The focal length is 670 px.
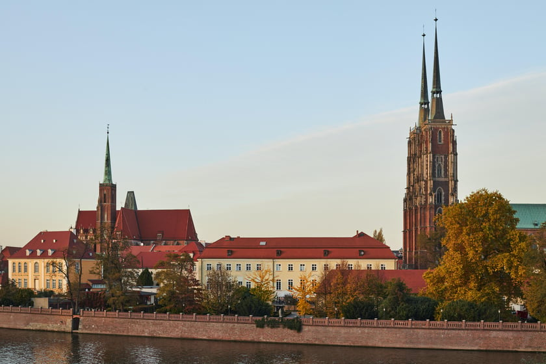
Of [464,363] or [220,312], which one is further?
[220,312]

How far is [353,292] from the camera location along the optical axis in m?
74.6

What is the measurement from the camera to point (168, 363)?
57625mm

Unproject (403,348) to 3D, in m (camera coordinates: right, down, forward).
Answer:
(12.78, 16.27, 64.94)

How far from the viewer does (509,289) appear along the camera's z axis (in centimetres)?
6862

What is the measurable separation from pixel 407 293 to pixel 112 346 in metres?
31.3

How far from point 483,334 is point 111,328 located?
40713mm

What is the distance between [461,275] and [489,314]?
5.33 metres

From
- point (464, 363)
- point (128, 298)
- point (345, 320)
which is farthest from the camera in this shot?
point (128, 298)

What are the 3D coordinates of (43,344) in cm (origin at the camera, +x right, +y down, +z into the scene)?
(-2367, 1682, 6875)

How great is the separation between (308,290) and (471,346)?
2098 cm

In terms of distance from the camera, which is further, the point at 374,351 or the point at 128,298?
the point at 128,298

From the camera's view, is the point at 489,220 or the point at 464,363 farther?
the point at 489,220

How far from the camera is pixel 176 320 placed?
7350 centimetres

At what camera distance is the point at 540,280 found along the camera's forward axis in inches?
2495

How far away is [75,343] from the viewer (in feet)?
229

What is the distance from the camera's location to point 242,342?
69625 millimetres

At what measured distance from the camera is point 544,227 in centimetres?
6594

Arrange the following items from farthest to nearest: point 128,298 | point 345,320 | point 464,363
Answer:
point 128,298, point 345,320, point 464,363

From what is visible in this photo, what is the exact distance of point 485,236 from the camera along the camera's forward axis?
2692 inches

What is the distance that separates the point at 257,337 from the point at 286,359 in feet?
35.2

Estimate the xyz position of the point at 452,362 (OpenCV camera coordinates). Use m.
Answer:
(15.49, 15.60, 57.56)

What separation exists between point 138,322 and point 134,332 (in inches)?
45.5
